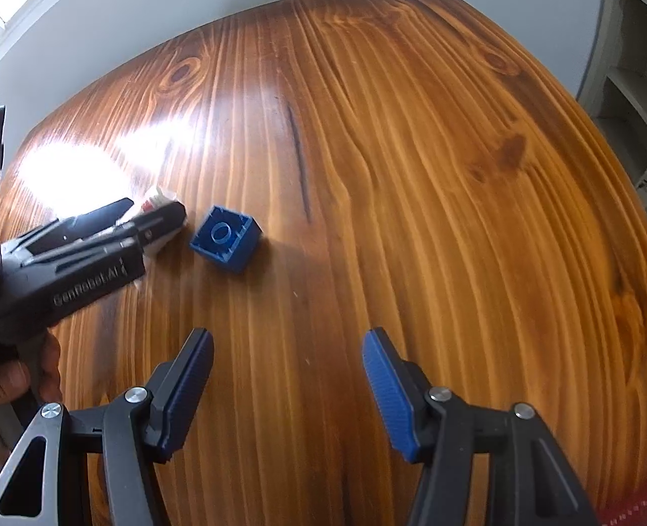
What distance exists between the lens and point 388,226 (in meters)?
0.182

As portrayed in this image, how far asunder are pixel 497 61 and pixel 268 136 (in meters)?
0.257

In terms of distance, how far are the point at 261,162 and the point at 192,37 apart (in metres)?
0.381

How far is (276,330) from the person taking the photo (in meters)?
0.168

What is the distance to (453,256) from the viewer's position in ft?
0.552

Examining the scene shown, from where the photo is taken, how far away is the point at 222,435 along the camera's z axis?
14.7cm

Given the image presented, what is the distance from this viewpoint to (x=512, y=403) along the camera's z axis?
130 mm

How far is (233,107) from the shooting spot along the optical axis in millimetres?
258

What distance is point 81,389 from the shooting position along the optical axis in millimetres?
168

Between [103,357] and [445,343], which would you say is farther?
[103,357]

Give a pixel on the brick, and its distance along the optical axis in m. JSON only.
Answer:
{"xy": [226, 238], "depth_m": 0.172}

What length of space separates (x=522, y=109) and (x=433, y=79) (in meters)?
0.087

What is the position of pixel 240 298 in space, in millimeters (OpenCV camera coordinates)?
(-49, 22, 179)

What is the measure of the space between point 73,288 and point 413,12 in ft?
1.517

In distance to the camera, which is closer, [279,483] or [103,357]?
[279,483]

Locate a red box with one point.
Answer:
(645, 509)

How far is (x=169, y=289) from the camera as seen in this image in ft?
0.621

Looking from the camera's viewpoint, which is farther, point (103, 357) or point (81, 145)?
point (81, 145)

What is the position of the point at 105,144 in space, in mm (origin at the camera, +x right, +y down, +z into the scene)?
(-264, -146, 289)

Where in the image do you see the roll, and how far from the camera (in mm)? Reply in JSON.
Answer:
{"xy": [158, 198], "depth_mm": 177}
